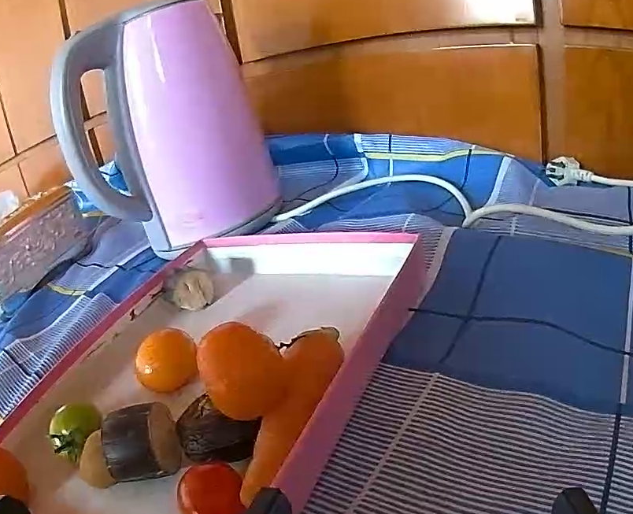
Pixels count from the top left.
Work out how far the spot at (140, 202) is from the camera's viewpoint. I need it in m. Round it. It's 0.43 metres away.
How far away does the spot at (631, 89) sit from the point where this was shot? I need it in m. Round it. It's 0.38 metres away.
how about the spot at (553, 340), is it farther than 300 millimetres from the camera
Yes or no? No
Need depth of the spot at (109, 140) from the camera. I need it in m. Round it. Somewhere near 0.83 metres.
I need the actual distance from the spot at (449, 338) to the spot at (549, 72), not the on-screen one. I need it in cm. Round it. ~33 centimetres
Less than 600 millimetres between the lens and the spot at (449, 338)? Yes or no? Yes
